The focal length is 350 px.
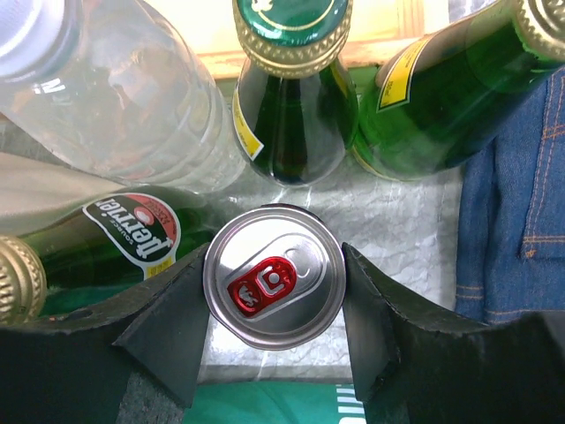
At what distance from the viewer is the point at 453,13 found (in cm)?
25.9

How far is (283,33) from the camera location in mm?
74

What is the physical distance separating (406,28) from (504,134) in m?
0.098

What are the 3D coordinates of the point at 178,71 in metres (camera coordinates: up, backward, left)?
(0.044, -0.110, 0.035)

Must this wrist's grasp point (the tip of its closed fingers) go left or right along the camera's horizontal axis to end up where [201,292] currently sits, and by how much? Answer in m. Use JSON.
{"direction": "left", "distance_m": 0.026}

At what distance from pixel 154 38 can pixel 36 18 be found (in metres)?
0.034

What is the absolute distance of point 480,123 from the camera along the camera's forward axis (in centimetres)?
13.5

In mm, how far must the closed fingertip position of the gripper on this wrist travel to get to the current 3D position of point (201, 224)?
59

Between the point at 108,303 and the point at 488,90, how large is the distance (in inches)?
5.21

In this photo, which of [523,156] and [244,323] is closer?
[244,323]

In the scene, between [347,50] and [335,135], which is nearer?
[335,135]

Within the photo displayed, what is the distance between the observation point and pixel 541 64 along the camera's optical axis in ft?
0.313

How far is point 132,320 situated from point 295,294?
0.206 feet

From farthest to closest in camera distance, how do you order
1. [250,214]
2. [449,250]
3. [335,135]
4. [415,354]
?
[449,250], [335,135], [250,214], [415,354]

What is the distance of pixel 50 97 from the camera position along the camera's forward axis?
0.089 meters

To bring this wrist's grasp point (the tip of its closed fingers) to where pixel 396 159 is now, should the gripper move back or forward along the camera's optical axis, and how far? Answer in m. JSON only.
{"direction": "forward", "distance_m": 0.036}

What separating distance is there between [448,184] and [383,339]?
0.212 m

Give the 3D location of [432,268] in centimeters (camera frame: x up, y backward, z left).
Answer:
(-4.4, -26.0, -10.7)

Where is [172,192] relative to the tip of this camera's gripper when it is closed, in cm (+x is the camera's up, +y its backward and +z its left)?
(2.8, -3.9, 5.8)

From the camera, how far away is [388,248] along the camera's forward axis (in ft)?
0.855

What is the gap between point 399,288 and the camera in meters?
0.095

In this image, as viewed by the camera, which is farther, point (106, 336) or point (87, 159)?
point (87, 159)

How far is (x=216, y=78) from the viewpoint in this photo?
0.214m

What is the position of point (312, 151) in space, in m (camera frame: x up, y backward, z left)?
(0.026, -0.156, -0.011)

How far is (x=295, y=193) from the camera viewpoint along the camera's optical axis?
0.858 feet

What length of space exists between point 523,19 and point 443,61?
1.57 inches

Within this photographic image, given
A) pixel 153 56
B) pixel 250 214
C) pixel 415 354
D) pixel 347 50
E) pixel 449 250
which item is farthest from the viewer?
pixel 449 250
